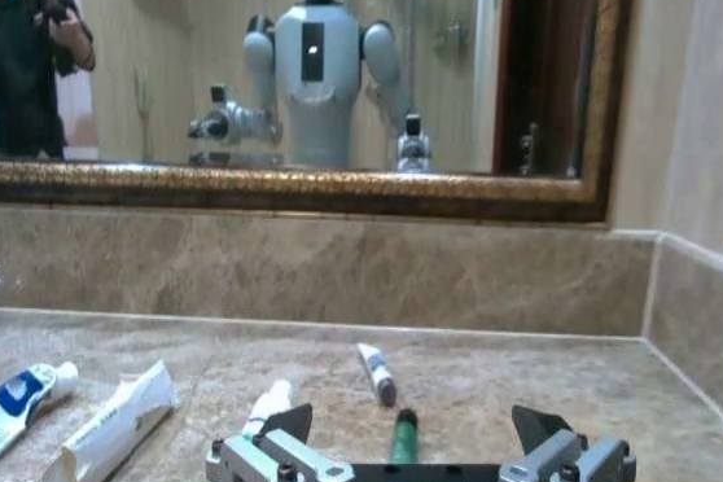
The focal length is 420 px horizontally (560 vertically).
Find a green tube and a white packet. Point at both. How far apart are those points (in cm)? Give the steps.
Green tube: pixel (406, 434), depth ≈ 39.7 cm
White packet: pixel (144, 401), depth ≈ 41.5 cm
Difference across the image ≈ 25.8 cm
Depth difference = 41.5 - 39.7 = 1.8 cm
Distance = sqrt(difference across the image^2 + depth difference^2) = sqrt(25.8^2 + 1.8^2) = 25.9 cm
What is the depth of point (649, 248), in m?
0.606
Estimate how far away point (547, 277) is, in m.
0.621
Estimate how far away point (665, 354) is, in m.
0.579
